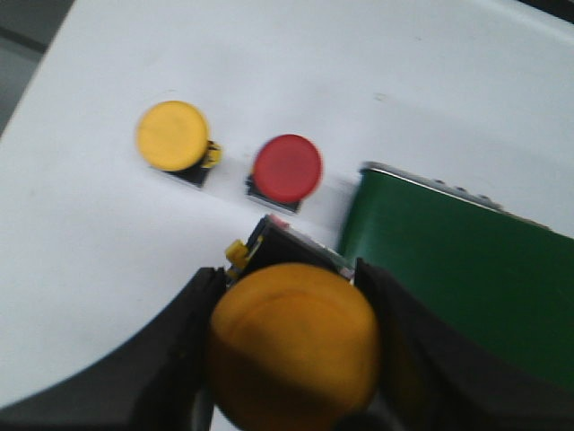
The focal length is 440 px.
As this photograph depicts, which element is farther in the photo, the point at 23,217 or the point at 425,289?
the point at 23,217

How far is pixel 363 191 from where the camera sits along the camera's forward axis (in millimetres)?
250

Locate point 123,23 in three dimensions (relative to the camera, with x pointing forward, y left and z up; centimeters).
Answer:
(31.7, 11.8, 12.3)

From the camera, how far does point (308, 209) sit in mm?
311

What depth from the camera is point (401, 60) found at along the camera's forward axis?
335mm

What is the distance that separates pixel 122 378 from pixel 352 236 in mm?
186

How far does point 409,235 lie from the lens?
24.4cm

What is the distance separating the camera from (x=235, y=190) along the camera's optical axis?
12.14 inches

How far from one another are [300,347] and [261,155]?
0.157 m

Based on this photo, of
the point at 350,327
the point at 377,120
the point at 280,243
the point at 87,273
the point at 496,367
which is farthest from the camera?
the point at 377,120

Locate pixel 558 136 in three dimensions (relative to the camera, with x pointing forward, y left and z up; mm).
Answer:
(338, -206, 45)

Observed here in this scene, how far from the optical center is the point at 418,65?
33.5cm

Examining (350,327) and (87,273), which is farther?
(87,273)

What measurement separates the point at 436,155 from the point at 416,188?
9.0 centimetres

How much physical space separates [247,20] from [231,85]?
2.06 inches

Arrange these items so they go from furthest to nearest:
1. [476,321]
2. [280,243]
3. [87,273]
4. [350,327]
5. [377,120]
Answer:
[377,120]
[87,273]
[476,321]
[280,243]
[350,327]

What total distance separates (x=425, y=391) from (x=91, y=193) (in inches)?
10.78

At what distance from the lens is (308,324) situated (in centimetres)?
9.3

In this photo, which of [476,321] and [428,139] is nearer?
[476,321]

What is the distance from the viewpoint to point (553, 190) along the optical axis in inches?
13.01

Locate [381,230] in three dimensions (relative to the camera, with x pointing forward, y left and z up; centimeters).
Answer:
(24.3, -5.2, -1.9)

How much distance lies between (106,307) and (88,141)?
4.42 inches

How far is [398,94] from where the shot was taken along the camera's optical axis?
330 millimetres
